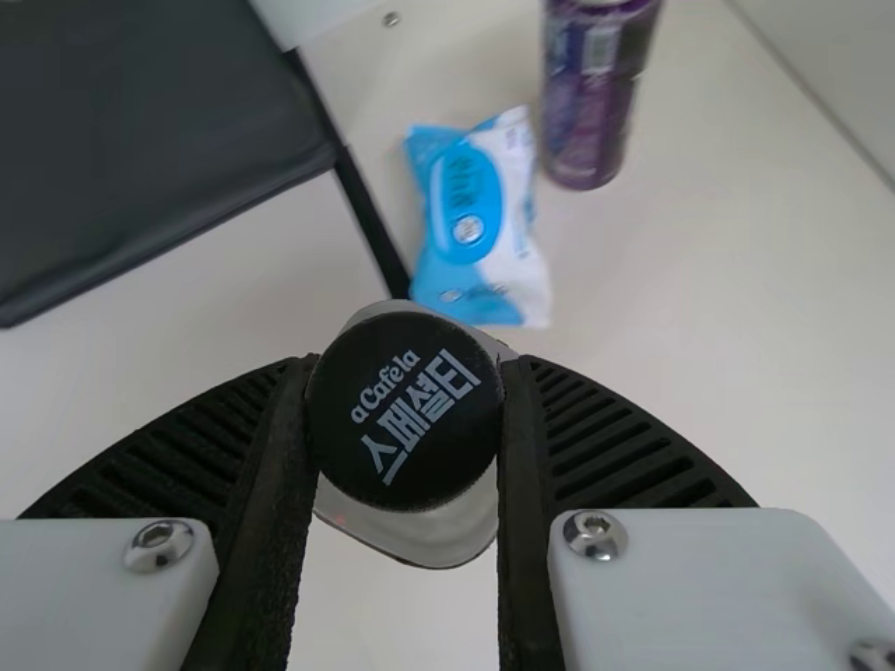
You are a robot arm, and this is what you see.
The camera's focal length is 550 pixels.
> After applying np.flipud to the image, which would appear lower, the black cap seen at [406, 397] or the blue packet seen at [480, 276]?
the blue packet
> If the camera's far clipping plane were pulled steadily inward, which of the black cap seen at [406, 397] or the blue packet seen at [480, 276] would get clipped first?
the blue packet
> If the robot collected items in top-down order as shown in the photo, which of the blue packet seen at [480, 276] or the black cap seen at [406, 397] would be collected earlier?
the blue packet
